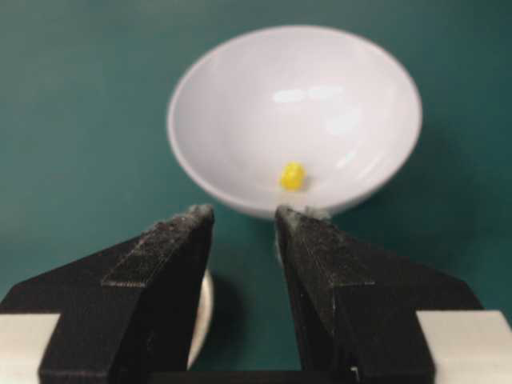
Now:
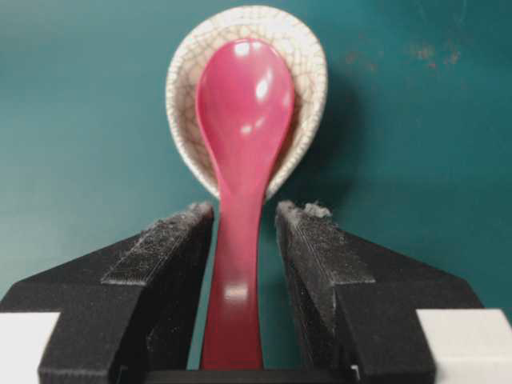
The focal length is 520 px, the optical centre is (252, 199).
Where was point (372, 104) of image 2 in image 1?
[249, 314]
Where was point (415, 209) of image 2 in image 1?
out of view
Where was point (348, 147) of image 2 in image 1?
[229, 348]
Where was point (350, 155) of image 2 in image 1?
[230, 354]
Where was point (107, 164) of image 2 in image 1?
hidden
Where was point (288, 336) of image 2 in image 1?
out of view
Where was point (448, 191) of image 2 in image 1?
out of view
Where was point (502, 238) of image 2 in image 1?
out of view
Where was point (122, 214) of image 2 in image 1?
out of view
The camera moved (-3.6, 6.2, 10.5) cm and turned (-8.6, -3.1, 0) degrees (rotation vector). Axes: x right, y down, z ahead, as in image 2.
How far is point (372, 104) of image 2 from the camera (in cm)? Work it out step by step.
Match in image 1: (249, 314)
Lens distortion: small
With the camera's turn undone = (249, 314) rotated by (8.6, 3.1, 0) degrees = (277, 234)
Disparity in y = 234 − 104 = 130 px
Pixels from centre = 234 − 199 = 35 px
Depth = (focal length × move down − pixels from centre × move ahead) ÷ disparity = (520 × 6.2 − 35 × 10.5) ÷ 130 = (3224 − 367.5) ÷ 130 = 2856.5 ÷ 130 = 22.0 cm
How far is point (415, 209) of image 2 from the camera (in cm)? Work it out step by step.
Match in image 1: out of view, so can't triangulate
Depth ≈ 19.6 cm
